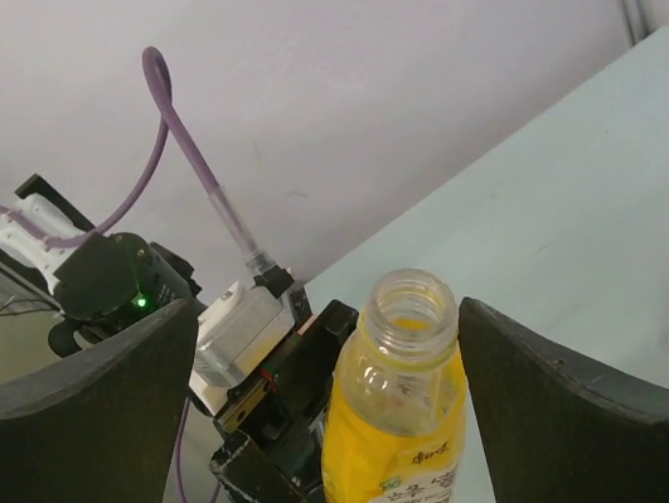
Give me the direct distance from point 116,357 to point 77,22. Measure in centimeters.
68.8 centimeters or so.
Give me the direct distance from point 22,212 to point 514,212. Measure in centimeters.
58.7 centimeters or so.
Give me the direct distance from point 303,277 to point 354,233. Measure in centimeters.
12.6 centimeters or so.
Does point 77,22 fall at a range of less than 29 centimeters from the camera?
No
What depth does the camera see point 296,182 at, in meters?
Close to 0.814 meters.
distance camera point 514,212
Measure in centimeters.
The depth is 67.4 centimeters.
